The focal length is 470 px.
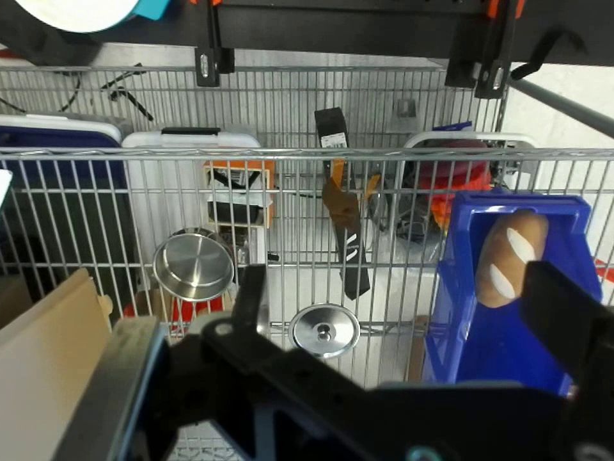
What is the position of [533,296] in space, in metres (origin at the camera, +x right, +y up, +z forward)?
(0.075, -0.022, 0.153)

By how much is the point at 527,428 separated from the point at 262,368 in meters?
0.05

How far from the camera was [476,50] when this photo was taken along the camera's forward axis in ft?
1.45

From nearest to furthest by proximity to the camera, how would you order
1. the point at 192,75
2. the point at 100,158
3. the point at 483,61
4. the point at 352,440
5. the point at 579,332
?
1. the point at 352,440
2. the point at 579,332
3. the point at 483,61
4. the point at 100,158
5. the point at 192,75

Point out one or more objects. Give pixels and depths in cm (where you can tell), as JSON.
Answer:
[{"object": "wire shelf", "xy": [287, 153]}, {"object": "bread loaf", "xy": [509, 259], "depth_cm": 51.5}, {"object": "blue bin", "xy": [450, 307]}, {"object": "black box", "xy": [354, 271]}]

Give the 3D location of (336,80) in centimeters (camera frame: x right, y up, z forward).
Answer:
(7.4, 36.9, 115.8)

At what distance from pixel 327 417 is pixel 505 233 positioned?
0.48 metres

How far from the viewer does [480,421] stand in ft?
0.28

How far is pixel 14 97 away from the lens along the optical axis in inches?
49.73

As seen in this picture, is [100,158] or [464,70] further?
[100,158]

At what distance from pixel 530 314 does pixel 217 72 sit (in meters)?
0.39

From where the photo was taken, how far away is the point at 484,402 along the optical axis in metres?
0.09

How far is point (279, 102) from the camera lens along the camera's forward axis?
1187mm

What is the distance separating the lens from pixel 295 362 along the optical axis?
96 millimetres

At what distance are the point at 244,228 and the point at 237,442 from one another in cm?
91.0

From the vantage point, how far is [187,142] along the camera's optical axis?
1.03 meters

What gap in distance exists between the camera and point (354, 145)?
1200 millimetres

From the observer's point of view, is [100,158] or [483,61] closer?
[483,61]
